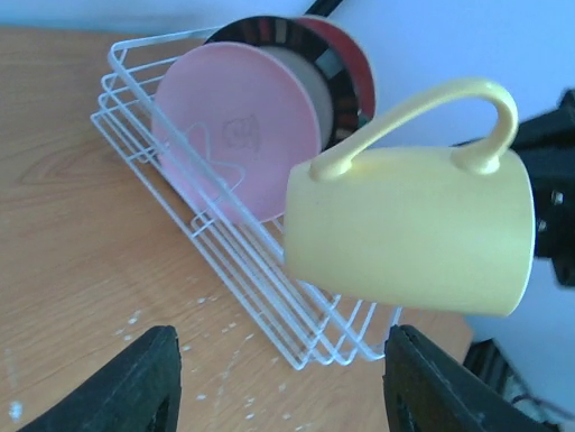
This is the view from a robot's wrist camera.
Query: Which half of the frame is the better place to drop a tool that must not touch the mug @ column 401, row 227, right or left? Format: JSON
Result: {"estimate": "left"}
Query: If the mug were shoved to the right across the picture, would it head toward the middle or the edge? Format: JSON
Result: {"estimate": "the edge"}
